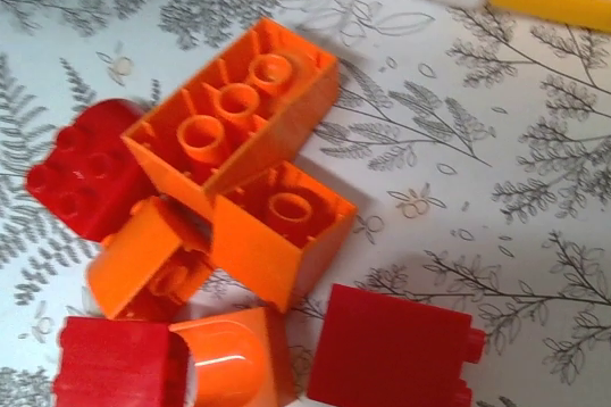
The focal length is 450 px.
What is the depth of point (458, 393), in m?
0.114
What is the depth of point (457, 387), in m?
0.113
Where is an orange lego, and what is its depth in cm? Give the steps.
Location: (241, 118)
Endpoints: (156, 187), (323, 50)
Apparent size = √((323 - 156)² + (187 - 50)²) = 216 px
True size ≈ 7.0 cm
Distance from the camera = focal length × true size / apparent size = 450 × 7.0 / 216 = 14.6 cm
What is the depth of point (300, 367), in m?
0.150
